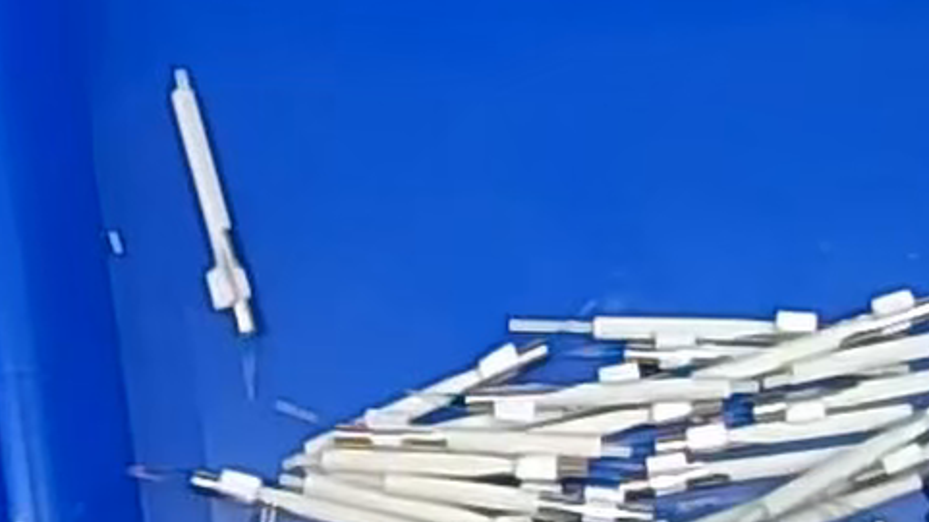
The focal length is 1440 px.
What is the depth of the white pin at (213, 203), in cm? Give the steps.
Edge pixels: (172, 73), (244, 337)
Actual size ≈ 5.9 cm
Size in the image = sqrt((244 - 172)^2 + (337 - 73)^2) = 274 px
Distance = focal length * actual size / size in the image = 1440 * 5.9 / 274 = 31.0 cm
